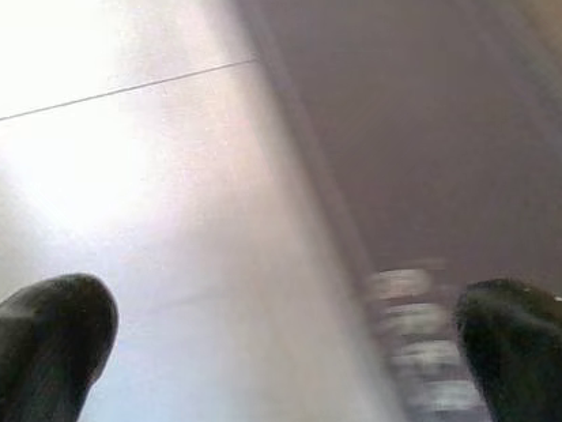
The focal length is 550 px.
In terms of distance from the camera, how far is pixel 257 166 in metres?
0.82

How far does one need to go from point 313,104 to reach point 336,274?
0.28m

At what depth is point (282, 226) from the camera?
78.6cm

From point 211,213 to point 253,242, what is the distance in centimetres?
7.5

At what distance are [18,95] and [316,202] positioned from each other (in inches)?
19.07

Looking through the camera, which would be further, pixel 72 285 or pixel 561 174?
pixel 561 174

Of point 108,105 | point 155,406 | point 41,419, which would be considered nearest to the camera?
point 41,419

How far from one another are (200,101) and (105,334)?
0.78 meters

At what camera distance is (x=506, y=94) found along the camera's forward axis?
0.91m

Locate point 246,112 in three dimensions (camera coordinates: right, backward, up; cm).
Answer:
(-5.3, -85.2, 15.0)

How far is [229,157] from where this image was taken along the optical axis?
2.690 ft

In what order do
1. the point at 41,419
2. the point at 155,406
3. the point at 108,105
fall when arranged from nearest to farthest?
1. the point at 41,419
2. the point at 155,406
3. the point at 108,105

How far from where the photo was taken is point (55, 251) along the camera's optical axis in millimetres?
739

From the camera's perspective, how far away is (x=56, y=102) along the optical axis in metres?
0.83

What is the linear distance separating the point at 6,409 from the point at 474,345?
0.07 metres

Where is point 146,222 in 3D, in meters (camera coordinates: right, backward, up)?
(-0.190, -0.769, -0.017)

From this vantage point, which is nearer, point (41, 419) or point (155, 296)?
point (41, 419)

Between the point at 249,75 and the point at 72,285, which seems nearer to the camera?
the point at 72,285

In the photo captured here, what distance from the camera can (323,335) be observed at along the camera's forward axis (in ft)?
2.39

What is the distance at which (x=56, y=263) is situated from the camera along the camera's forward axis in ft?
2.40

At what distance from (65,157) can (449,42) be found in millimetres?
639

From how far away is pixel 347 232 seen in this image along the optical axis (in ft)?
2.61

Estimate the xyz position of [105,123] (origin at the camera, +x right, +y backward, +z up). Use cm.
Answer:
(-26.6, -82.6, 13.2)
